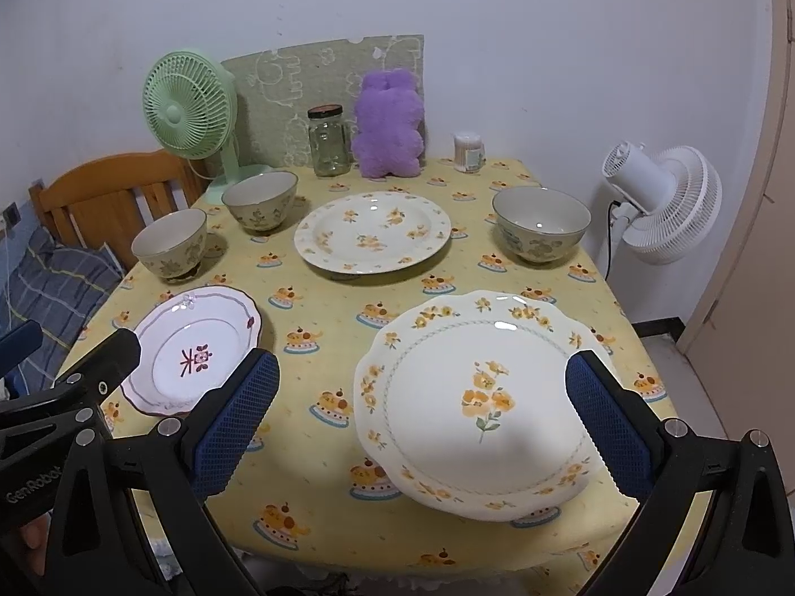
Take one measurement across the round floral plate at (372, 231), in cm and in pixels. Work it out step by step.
True span ~ 20.4 cm
Edges: (294, 243), (450, 224)
Span in pixels = sqrt((450 - 294)**2 + (243 - 224)**2) = 157 px
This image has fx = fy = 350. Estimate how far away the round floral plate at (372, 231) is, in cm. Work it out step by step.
Depth = focal length * true span / span in pixels = 350 * 20.4 / 157 = 45.5 cm
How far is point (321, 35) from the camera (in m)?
0.602
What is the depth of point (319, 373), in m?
0.299
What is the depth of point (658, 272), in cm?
100.1
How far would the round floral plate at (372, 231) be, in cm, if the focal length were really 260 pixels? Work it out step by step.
Depth = focal length * true span / span in pixels = 260 * 20.4 / 157 = 33.8 cm
